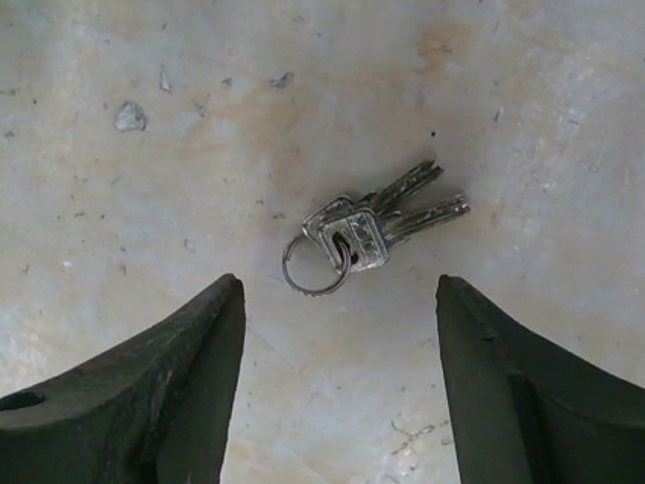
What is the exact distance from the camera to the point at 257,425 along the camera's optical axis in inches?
7.86

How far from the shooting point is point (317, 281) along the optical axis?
17.5 centimetres

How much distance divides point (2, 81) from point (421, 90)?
113 mm

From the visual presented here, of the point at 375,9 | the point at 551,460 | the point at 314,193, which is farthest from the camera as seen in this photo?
the point at 314,193

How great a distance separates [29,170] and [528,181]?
0.458 feet

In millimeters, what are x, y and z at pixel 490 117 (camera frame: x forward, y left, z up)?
(150, -44, 32)

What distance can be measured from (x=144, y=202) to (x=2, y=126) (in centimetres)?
4.4

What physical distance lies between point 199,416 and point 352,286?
81 mm

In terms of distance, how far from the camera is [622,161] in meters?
0.150

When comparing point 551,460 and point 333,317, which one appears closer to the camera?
point 551,460

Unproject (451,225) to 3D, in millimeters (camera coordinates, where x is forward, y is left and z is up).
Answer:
(163, -36, 5)

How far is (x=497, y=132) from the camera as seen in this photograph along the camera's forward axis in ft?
0.496

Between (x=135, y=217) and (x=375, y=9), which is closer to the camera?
(x=375, y=9)

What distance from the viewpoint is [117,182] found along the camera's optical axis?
17.1 centimetres

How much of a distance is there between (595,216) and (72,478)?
14.2 cm

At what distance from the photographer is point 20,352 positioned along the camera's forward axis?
0.199m

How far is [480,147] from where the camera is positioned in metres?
0.153

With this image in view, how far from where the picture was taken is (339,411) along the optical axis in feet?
0.634

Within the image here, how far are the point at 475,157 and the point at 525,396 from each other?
0.298ft

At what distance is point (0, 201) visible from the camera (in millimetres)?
178

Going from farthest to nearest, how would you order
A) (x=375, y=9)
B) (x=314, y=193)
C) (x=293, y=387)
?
(x=293, y=387) → (x=314, y=193) → (x=375, y=9)

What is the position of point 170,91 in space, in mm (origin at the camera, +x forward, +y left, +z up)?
(158, 40, 40)

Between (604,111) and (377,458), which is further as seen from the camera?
(377,458)
